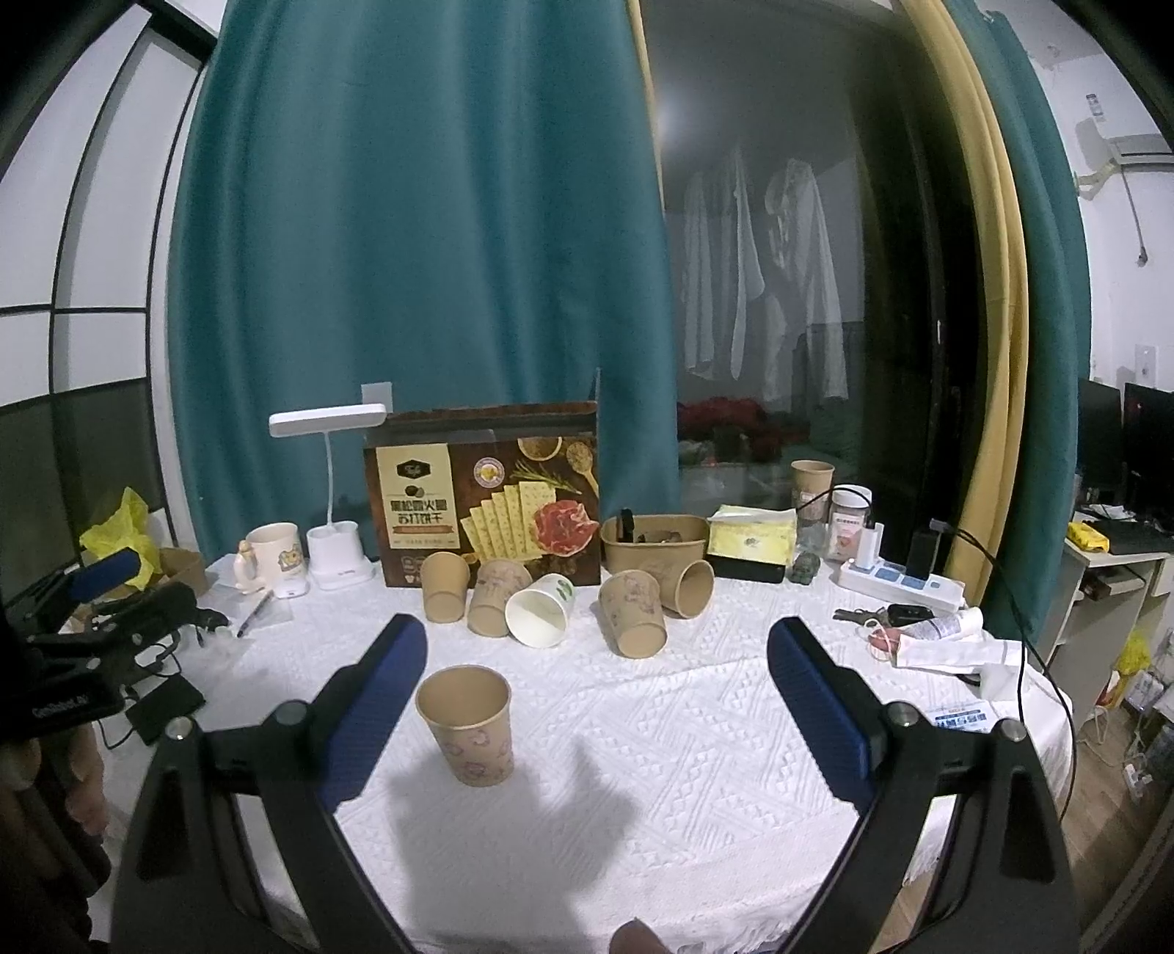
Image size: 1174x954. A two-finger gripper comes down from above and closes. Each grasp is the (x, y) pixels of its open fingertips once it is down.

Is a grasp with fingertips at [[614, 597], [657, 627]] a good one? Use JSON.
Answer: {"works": false, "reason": "too_narrow"}

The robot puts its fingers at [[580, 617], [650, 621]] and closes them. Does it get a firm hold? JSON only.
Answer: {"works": false, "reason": "finger_hits_object"}

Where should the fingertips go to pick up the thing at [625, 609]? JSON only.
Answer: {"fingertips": [[597, 616], [668, 611]]}

